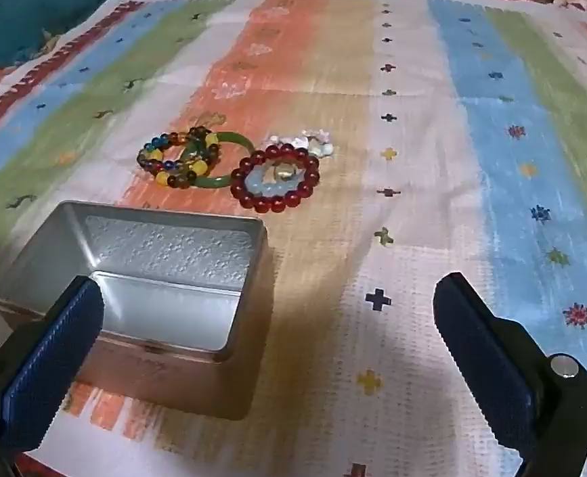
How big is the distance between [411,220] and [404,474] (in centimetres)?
19.1

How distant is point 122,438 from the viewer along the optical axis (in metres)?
0.205

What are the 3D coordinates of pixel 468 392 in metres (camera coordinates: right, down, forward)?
(0.099, 0.091, 0.213)

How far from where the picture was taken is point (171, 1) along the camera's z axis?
0.754 metres

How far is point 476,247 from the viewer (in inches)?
11.28

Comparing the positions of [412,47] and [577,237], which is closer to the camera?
[577,237]

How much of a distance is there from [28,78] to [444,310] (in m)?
0.715

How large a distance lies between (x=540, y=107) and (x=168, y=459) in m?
0.499

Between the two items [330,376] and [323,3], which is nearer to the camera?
[330,376]

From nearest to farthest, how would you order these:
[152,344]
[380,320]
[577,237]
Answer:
[152,344], [380,320], [577,237]

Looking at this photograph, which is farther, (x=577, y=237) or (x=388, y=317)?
(x=577, y=237)

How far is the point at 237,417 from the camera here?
21.3cm

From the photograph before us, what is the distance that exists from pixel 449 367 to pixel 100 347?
18.9cm

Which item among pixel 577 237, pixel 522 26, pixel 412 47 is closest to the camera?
pixel 577 237

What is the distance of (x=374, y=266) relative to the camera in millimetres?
281

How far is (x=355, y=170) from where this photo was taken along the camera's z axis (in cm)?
36.1

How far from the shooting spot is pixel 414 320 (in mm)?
249

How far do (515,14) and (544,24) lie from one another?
0.064 meters

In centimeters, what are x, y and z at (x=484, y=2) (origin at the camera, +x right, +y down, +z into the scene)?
(39.6, -45.6, 67.6)

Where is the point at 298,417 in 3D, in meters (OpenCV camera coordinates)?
(0.004, 0.098, 0.212)

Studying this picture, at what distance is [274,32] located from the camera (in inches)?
23.09

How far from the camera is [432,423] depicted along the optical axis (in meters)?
0.201

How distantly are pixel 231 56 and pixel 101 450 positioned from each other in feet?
1.675
